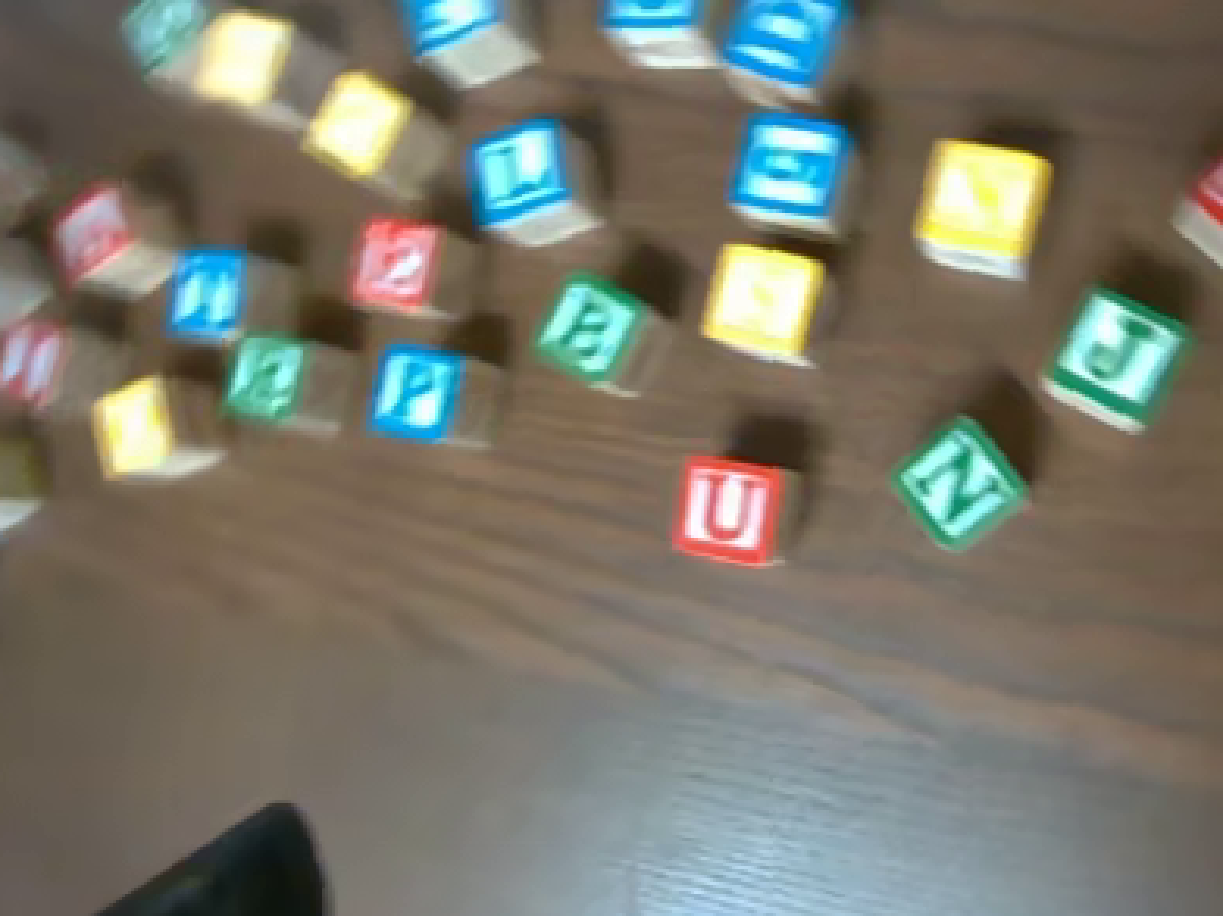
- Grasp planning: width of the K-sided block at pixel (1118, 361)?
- 3.1cm
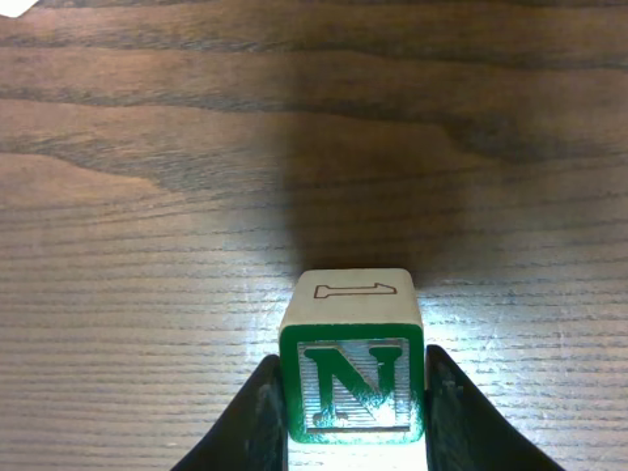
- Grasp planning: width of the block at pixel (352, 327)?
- 3.1cm
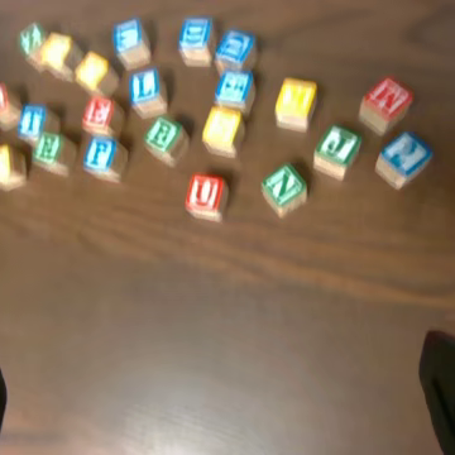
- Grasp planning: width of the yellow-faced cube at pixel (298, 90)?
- 3.3cm
